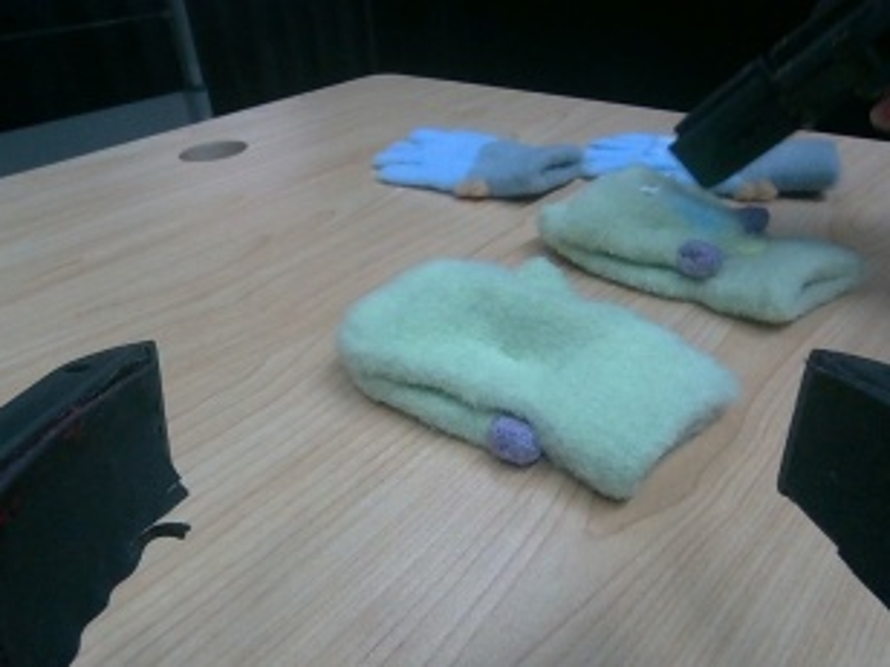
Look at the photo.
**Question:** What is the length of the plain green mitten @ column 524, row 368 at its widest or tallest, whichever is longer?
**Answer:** About 10.5 centimetres.

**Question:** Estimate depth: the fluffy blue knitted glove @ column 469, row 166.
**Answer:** About 36.2 centimetres.

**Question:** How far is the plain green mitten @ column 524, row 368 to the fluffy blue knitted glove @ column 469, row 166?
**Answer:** About 20.6 centimetres.

